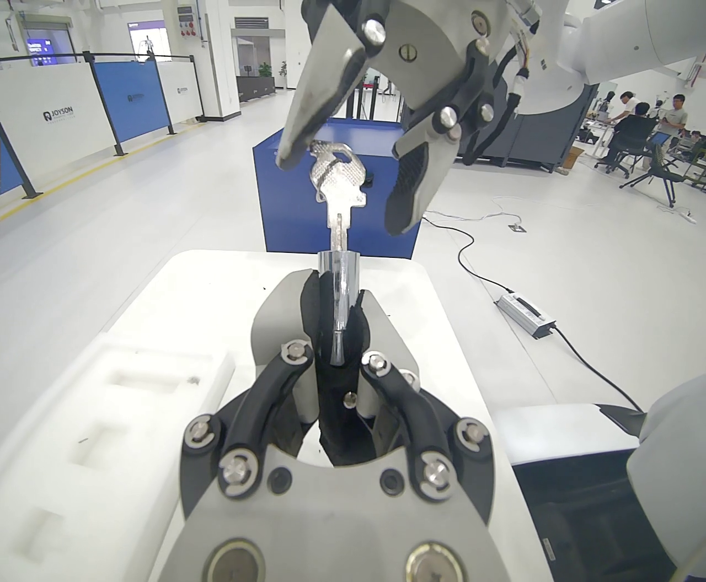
3D distance between the spot at pixel (311, 410) and the spot at pixel (572, 146) ... 5.75m
sensor-to-spot at pixel (144, 68) distance ... 3.50m
viewer distance to the spot at pixel (526, 202) ... 2.83m
farther from camera (the spot at pixel (90, 124) vs the spot at pixel (311, 410)) ... The spot at pixel (90, 124)
more remote of the spot at pixel (572, 146) and the spot at pixel (132, 270) ... The spot at pixel (572, 146)
the spot at pixel (559, 221)–the spot at pixel (526, 202) distance ... 0.48m
the spot at pixel (559, 221) depth ... 2.48m
